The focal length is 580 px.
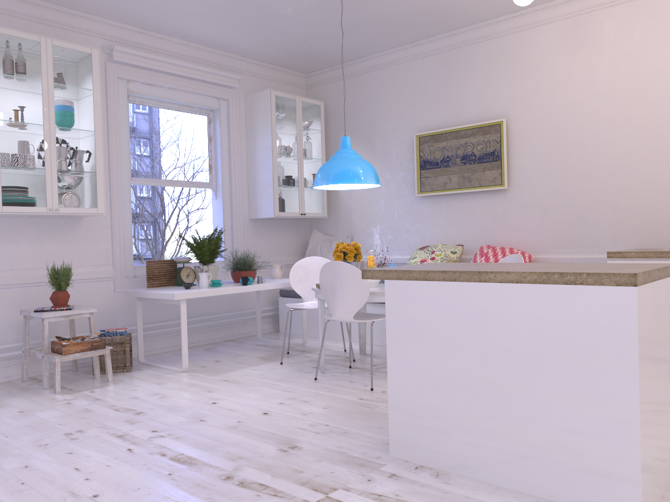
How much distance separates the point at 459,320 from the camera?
92.9 inches

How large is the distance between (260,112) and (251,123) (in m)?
0.17

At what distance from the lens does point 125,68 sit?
5.15m

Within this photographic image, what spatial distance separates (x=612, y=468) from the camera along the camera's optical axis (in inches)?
78.2

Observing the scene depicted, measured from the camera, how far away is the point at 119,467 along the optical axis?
259 centimetres

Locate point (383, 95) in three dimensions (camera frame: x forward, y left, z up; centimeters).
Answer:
(614, -52, 164)

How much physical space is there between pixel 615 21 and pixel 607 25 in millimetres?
61

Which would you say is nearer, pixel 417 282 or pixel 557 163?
pixel 417 282

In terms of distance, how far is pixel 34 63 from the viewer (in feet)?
13.8

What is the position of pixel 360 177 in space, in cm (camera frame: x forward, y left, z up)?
(447, -19, 57)

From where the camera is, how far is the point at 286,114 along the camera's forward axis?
609 cm

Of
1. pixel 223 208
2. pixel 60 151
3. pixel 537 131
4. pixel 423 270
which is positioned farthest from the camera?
pixel 223 208

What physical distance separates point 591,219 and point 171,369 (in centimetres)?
361

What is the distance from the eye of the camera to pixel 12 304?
14.6ft

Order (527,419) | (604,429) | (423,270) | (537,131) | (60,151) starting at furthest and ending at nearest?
(537,131) > (60,151) > (423,270) > (527,419) > (604,429)

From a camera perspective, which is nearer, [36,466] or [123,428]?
[36,466]

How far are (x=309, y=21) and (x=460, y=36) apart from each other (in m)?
1.46

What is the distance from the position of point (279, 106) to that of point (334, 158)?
170 cm

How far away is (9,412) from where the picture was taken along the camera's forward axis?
3.52m

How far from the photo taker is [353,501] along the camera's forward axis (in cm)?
218

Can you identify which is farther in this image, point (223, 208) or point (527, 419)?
point (223, 208)

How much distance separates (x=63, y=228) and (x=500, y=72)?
402 cm

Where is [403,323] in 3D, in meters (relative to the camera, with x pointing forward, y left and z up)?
(2.54, -0.30, -0.32)
